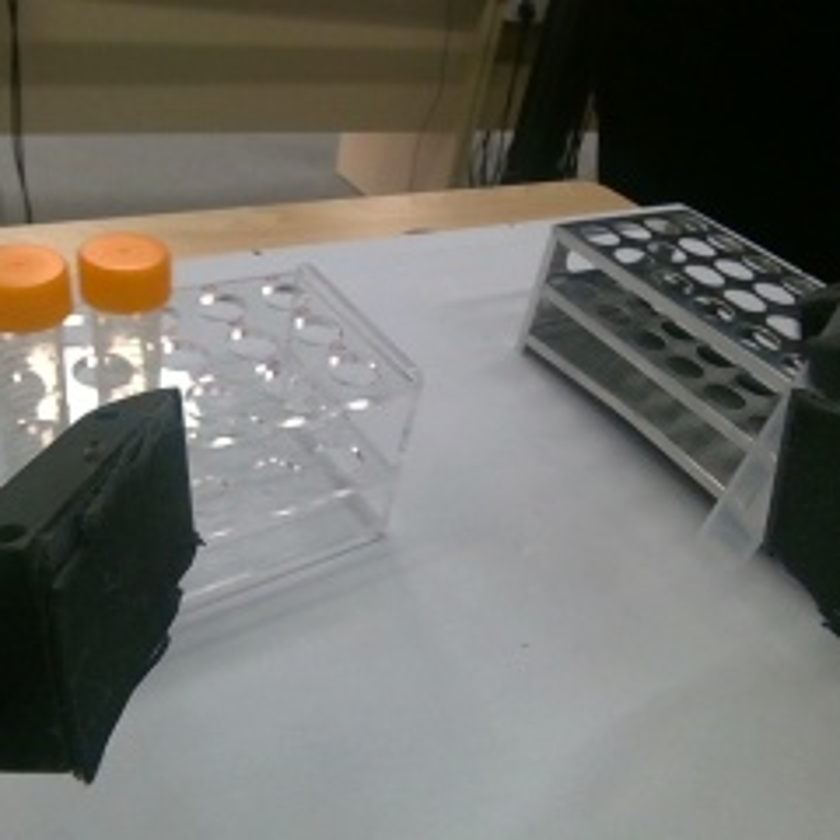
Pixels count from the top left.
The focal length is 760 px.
Before I do anything, I need to know how wide the orange screw cap seen at column 120, row 257 is. Answer in inches.
0.7in

How far back from the lens is the orange screw cap seen at column 120, row 257? Answer in inches.
6.8in

